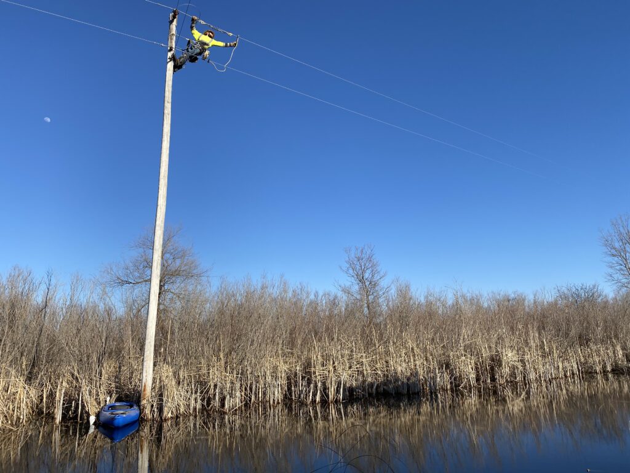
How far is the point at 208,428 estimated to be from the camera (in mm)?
8742

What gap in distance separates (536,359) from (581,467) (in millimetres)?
8666

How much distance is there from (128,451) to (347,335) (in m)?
7.63

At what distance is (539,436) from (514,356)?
6250 mm

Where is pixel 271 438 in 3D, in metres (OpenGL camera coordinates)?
(-0.92, -4.26, -8.02)

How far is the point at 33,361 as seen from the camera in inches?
394

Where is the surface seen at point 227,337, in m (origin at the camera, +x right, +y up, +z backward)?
(-2.56, -2.97, -11.16)

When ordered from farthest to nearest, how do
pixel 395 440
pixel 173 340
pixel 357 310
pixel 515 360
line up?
pixel 357 310, pixel 515 360, pixel 173 340, pixel 395 440

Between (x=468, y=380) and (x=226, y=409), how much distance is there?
7.95m

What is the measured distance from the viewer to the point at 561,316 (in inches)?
670

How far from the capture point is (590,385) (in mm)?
12805

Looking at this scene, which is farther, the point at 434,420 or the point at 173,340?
the point at 173,340

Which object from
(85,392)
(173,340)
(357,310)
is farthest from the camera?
(357,310)

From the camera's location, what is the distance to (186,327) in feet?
36.0

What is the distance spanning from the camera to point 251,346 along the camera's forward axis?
1109 cm

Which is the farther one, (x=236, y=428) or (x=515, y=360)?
(x=515, y=360)

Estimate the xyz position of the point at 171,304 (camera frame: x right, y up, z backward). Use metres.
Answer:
(-5.79, -2.74, -15.30)

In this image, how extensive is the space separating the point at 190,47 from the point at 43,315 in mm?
8592

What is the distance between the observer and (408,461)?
641 centimetres

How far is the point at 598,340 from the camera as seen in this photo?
1605cm

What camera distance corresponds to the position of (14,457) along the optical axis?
6934 mm

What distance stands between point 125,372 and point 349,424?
240 inches

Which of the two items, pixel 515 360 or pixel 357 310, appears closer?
pixel 515 360
